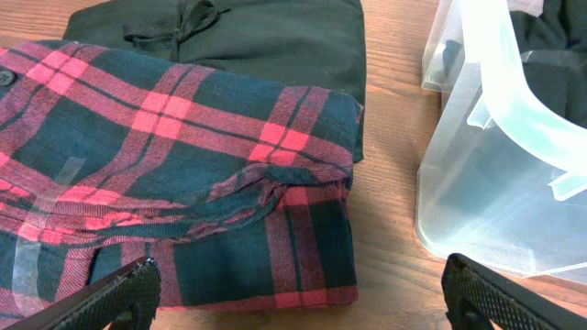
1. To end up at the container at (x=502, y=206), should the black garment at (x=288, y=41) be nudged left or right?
right
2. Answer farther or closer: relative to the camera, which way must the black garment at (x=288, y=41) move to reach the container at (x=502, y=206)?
closer
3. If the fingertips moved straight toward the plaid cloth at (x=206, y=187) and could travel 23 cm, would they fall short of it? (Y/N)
N
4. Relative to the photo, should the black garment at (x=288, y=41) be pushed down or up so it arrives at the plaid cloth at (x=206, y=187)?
down
